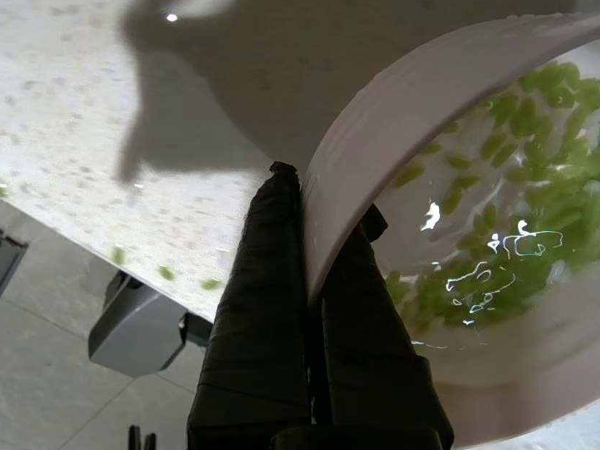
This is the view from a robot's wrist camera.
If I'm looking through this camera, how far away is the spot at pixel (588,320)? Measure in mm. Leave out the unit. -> 169
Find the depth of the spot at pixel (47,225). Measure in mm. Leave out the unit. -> 175
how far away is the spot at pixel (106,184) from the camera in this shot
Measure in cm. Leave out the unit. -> 17.1
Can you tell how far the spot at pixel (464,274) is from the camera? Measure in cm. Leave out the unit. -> 16.5
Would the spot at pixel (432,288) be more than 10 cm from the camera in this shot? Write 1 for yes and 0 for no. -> 1
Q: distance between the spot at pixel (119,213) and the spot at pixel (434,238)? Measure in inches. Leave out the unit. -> 4.6
